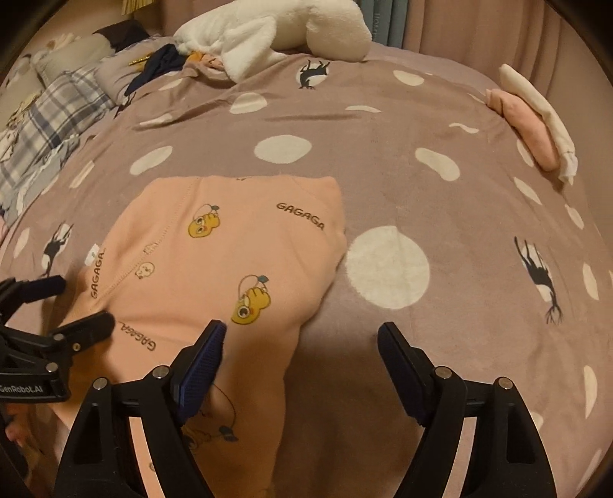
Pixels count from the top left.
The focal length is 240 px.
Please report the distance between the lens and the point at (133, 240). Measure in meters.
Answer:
I'd say 0.132 m.
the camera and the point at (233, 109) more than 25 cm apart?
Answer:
yes
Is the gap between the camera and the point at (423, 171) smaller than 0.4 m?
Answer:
yes
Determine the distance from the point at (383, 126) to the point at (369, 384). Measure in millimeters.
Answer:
325 mm
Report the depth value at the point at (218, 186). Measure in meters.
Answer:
About 0.157 m from the camera.
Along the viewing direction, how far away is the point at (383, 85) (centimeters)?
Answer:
34.4 cm from the camera.
